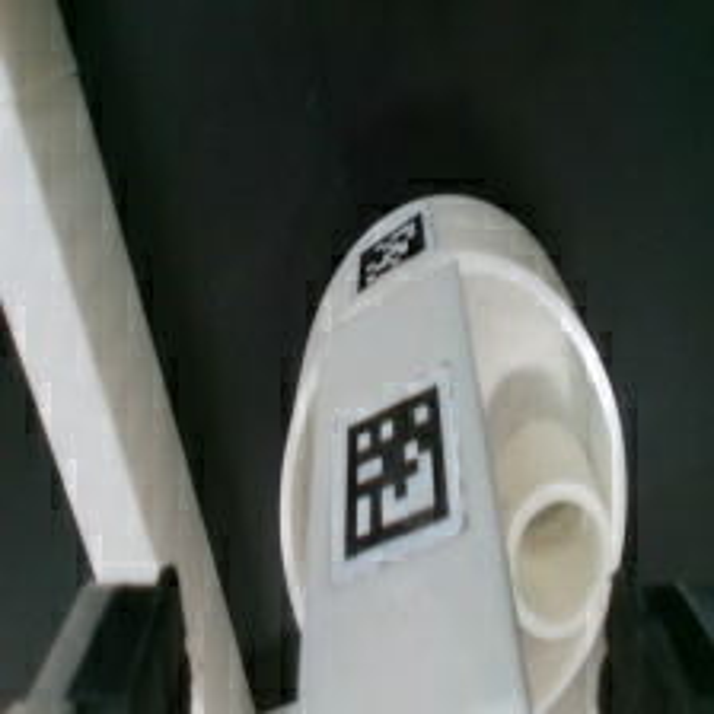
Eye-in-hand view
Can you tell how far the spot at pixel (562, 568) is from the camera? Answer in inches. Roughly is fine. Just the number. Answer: 6
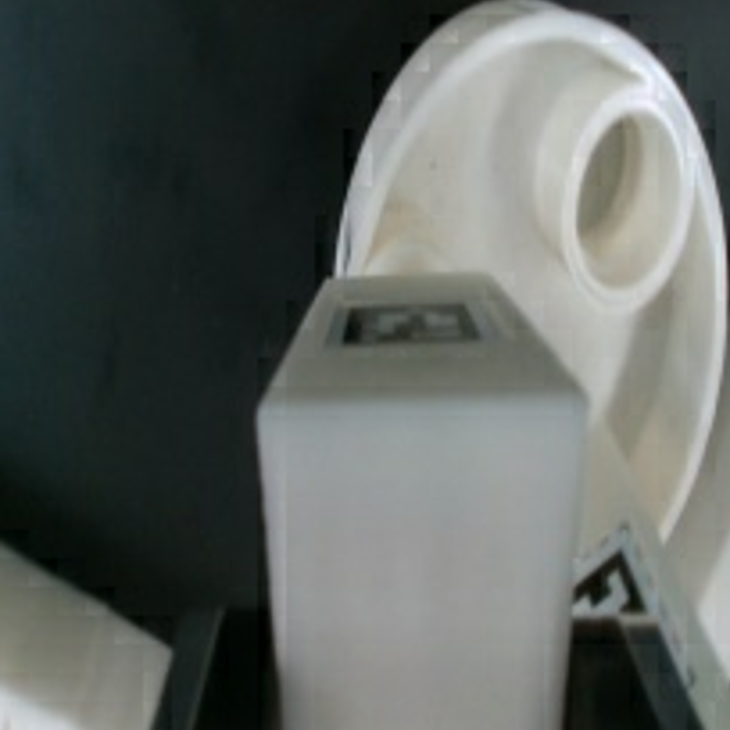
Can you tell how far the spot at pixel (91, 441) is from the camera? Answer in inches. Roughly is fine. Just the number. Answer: 7
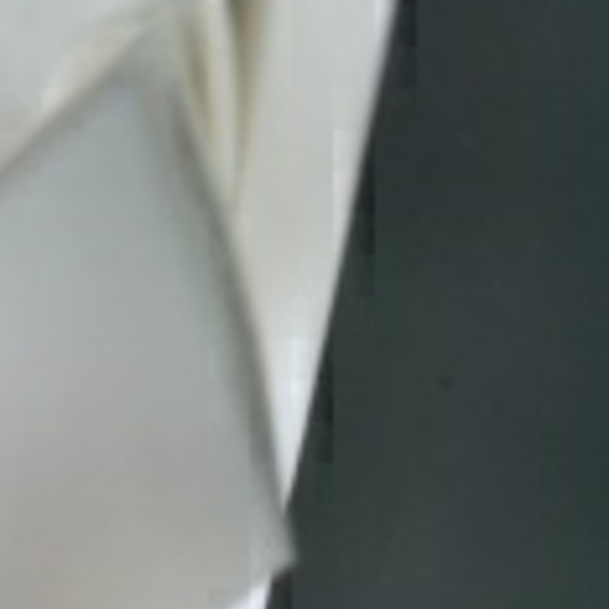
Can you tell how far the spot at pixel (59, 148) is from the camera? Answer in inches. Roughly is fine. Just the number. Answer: 3
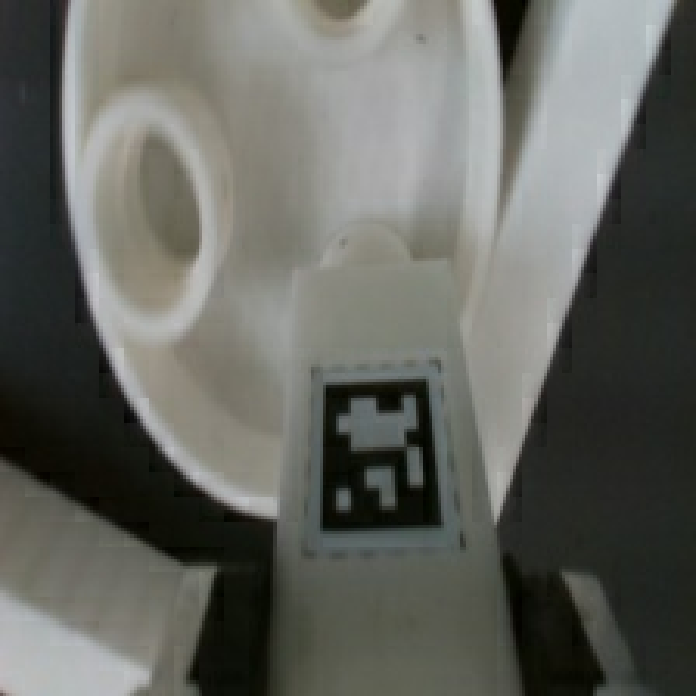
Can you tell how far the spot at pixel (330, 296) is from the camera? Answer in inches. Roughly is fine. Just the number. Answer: 4
